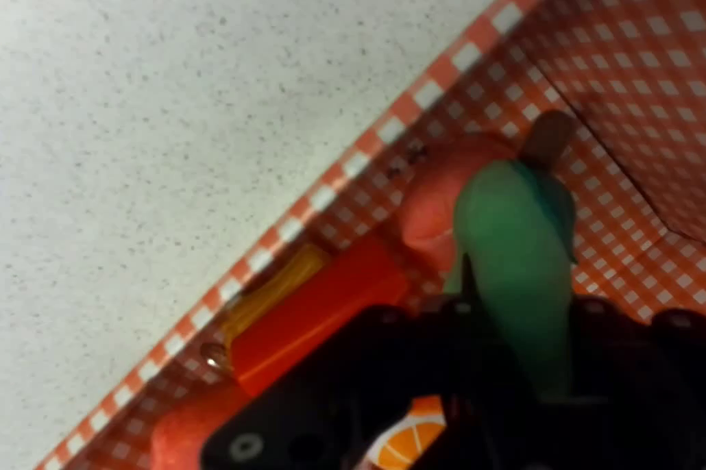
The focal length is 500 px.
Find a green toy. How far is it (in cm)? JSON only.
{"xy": [507, 223], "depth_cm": 14.2}
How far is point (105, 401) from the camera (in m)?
0.132
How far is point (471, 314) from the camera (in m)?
0.126
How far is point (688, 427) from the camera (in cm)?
7.9
